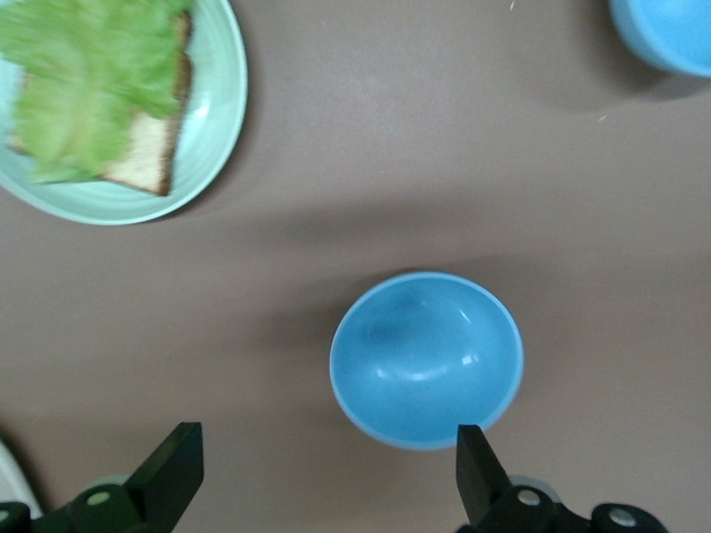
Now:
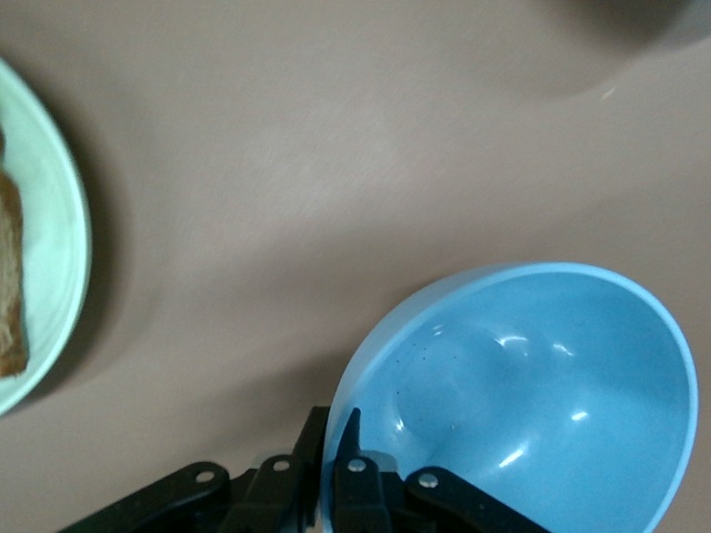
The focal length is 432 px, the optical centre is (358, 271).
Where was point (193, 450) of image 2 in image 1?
[259, 281]
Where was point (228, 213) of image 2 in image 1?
[328, 126]
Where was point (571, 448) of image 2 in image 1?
[505, 328]
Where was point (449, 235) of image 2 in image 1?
[469, 184]
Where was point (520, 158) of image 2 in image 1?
[531, 145]
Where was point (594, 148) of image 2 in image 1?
[582, 152]
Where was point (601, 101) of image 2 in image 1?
[596, 122]
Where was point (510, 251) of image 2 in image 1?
[505, 205]
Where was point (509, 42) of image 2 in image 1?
[549, 63]
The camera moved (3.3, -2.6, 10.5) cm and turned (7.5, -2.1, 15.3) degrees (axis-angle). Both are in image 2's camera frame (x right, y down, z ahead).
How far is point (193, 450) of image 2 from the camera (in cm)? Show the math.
Same point in image 1: (259, 281)
Lens distortion: small
With the camera's turn undone = (259, 281) rotated by (-7.5, 2.1, -15.3) degrees = (288, 361)
Shift in x = 288 - 193 = 95 px
Pixels from centre = 288 - 358 = -70 px
Depth = (focal length * move right - pixels from centre * move ahead) / shift = (432 * 3.3 - (-70) * 10.5) / 95 = (1425.6 - (-735)) / 95 = 2160.6 / 95 = 22.7 cm
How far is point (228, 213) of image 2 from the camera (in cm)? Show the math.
Same point in image 1: (328, 126)
Lens distortion: small
With the camera's turn undone = (328, 126) rotated by (-7.5, 2.1, -15.3) degrees = (316, 197)
Shift in x = 316 - 228 = 88 px
Pixels from centre = 316 - 358 = -42 px
Depth = (focal length * move right - pixels from centre * move ahead) / shift = (432 * 3.3 - (-42) * 10.5) / 88 = (1425.6 - (-441)) / 88 = 1866.6 / 88 = 21.2 cm
